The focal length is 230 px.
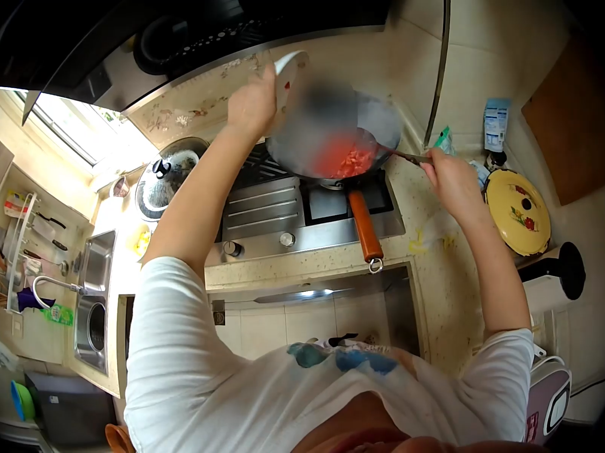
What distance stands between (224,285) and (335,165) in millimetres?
440

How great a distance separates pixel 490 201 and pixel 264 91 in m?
0.537

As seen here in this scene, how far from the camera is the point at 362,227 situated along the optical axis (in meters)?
0.377

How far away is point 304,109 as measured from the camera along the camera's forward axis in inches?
25.92

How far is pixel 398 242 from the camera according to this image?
56.8 centimetres

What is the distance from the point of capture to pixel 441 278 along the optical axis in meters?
0.506

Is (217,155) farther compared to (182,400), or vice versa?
(217,155)

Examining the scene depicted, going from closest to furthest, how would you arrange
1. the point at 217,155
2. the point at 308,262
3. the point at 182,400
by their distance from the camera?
the point at 182,400
the point at 217,155
the point at 308,262

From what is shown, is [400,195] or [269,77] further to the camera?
[400,195]

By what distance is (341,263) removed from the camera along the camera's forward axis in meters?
0.583

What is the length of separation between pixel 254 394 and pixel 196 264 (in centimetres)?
16.5

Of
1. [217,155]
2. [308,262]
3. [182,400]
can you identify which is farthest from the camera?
[308,262]

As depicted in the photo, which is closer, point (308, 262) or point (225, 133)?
point (225, 133)

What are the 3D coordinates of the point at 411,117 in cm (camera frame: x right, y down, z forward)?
(35.3, -35.1, 63.2)

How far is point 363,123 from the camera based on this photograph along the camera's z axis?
19.35 inches

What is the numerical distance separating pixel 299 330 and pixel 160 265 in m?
1.223

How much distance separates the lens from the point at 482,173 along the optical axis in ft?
1.850

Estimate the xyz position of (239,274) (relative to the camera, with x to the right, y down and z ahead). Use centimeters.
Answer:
(-17.3, 13.4, 62.1)

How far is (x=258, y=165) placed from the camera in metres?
0.761

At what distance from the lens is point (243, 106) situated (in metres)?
0.300

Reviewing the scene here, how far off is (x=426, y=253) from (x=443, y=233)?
2.88 inches

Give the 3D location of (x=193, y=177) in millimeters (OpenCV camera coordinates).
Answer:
(-138, -64, 270)

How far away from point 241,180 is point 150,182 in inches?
12.10
